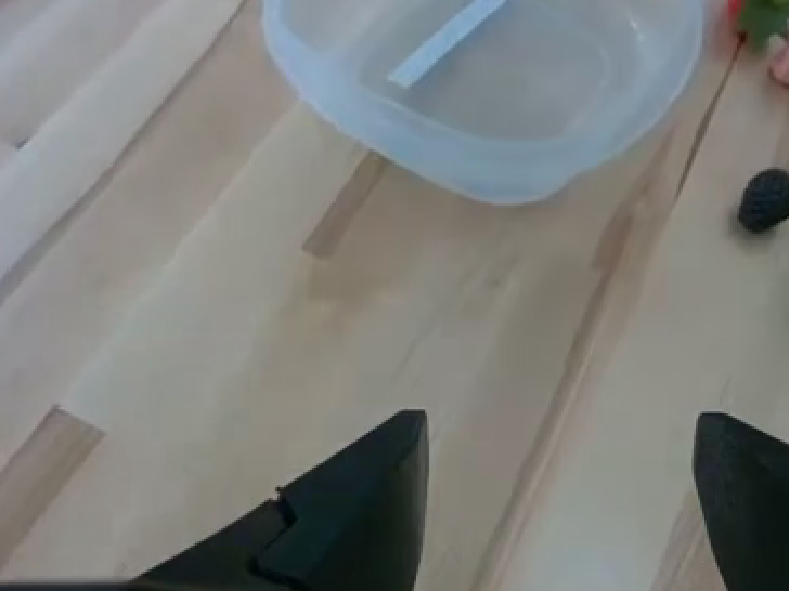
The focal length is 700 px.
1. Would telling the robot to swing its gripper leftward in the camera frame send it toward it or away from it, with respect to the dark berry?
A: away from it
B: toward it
A
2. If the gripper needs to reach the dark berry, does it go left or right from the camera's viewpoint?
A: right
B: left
A
